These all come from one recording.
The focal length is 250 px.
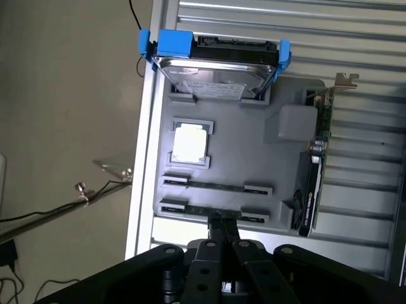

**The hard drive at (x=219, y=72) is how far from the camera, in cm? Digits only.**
20.6

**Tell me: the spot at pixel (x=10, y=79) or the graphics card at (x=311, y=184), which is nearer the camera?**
graphics card at (x=311, y=184)

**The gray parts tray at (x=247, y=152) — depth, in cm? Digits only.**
33.8

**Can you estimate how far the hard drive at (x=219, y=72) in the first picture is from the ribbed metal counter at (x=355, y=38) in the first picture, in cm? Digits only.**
24.3

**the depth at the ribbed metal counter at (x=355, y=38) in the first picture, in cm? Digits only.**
32.9

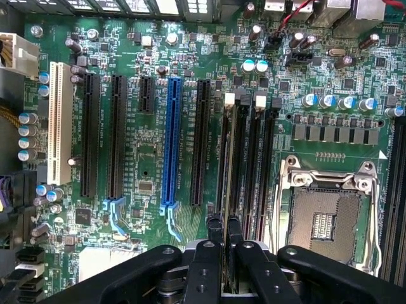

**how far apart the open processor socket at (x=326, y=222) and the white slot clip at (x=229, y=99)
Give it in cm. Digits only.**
11.6

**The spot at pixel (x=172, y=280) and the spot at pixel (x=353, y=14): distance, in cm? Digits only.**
17.6

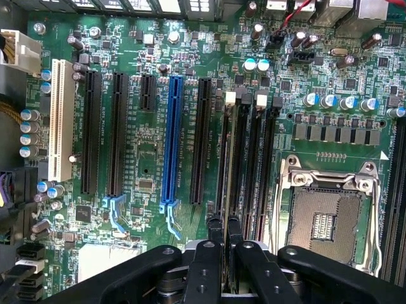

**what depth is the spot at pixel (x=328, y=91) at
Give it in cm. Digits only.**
17.8

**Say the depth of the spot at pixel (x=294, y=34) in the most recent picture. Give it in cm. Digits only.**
17.5

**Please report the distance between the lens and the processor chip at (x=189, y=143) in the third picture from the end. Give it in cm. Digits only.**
33.1

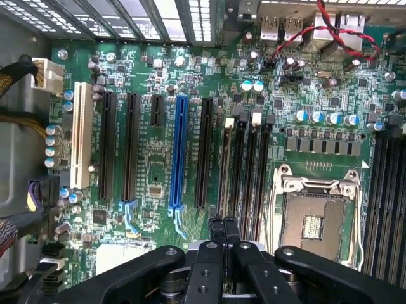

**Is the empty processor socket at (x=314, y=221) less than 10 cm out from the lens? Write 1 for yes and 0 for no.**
0

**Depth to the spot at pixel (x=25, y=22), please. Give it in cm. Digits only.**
18.2

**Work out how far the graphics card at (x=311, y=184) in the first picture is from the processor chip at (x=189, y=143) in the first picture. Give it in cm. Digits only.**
15.6

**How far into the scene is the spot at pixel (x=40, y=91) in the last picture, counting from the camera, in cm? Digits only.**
20.7

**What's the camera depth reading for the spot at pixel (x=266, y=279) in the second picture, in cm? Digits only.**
8.1

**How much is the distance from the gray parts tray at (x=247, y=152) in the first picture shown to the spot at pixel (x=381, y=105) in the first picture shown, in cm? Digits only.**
18.9

